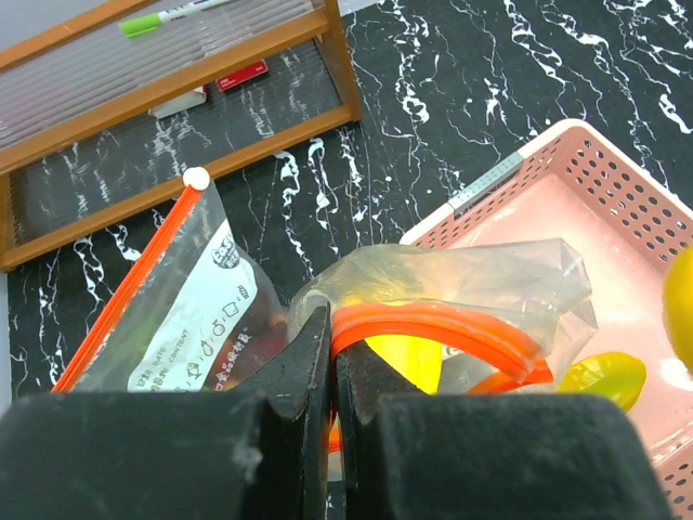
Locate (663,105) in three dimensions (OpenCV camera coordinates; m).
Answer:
(0.351, -0.170, 0.454)

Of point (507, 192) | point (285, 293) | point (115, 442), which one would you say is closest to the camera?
point (115, 442)

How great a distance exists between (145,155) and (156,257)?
0.345 meters

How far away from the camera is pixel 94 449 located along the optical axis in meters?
0.031

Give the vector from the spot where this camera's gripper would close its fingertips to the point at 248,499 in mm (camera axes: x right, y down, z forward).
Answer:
(-6, 1, -114)

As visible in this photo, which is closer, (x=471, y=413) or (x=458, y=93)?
(x=471, y=413)

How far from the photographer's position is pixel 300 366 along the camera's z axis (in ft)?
0.300

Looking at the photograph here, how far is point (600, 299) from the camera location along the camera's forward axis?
407 mm

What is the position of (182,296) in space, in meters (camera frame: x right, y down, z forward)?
(-0.108, 0.023, 0.293)

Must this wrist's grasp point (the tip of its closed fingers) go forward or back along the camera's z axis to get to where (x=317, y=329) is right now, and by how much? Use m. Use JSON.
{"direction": "back", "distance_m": 0.032}

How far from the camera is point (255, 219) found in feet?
1.650

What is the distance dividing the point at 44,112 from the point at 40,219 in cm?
20.8

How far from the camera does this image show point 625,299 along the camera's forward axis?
15.87 inches

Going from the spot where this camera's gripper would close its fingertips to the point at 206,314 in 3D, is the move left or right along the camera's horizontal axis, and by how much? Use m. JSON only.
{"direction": "left", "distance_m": 0.094}

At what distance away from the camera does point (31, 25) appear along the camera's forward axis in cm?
46.1

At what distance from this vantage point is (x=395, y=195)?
0.480 m

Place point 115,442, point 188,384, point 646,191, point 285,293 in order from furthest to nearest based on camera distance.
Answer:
1. point 285,293
2. point 646,191
3. point 188,384
4. point 115,442

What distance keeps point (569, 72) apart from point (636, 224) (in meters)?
0.206

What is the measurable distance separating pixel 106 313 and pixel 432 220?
26.4 cm

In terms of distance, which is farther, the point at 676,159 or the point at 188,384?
the point at 676,159

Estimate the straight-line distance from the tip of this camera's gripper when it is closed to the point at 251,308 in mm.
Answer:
190

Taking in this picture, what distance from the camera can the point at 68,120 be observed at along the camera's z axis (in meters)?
0.397

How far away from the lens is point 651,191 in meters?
0.358

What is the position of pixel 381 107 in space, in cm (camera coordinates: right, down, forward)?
(5.3, -18.9, 51.6)

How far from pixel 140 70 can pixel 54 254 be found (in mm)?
286

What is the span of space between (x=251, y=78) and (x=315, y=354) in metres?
0.547

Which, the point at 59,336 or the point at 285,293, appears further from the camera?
the point at 59,336
